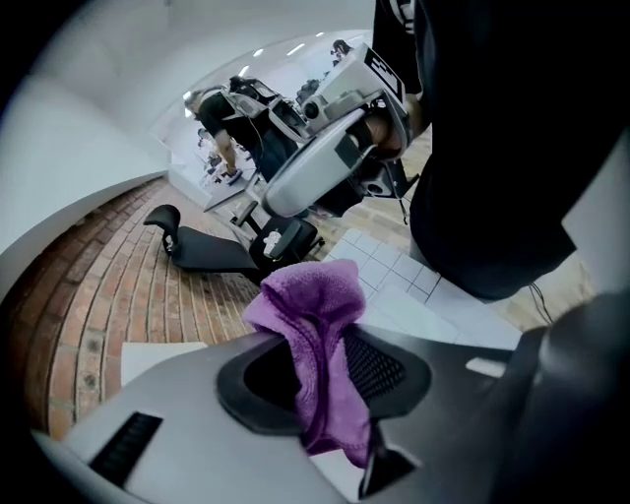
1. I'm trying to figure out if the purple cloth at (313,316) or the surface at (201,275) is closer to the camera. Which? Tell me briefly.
The purple cloth at (313,316) is in front.
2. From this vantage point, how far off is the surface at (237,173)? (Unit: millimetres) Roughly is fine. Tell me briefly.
Its depth is about 1386 millimeters.
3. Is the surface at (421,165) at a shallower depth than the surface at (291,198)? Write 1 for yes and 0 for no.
0
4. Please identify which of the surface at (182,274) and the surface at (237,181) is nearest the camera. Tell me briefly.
The surface at (182,274) is the nearer one.
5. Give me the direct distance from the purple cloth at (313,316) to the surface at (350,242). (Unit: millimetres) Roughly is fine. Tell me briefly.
The distance is about 388 millimeters.
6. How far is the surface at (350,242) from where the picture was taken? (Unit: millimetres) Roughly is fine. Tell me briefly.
Roughly 463 millimeters from the viewpoint.
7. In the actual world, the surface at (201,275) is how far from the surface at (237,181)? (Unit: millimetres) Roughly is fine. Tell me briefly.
Just about 1052 millimeters.
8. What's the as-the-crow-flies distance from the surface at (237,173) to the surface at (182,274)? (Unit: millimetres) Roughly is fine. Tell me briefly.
1265 millimeters or so.
